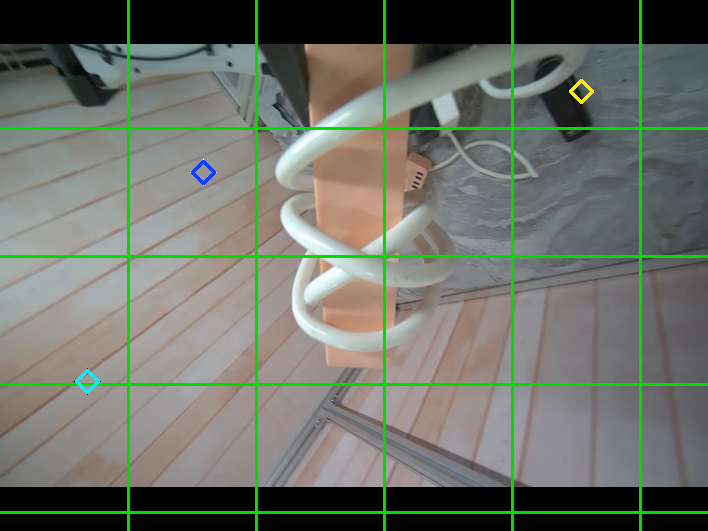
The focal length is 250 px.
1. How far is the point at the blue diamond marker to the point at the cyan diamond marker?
Approx. 19.9 inches.
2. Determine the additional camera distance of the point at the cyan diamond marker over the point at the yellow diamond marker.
Approx. 6.7 inches.
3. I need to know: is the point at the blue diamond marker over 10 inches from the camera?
Yes.
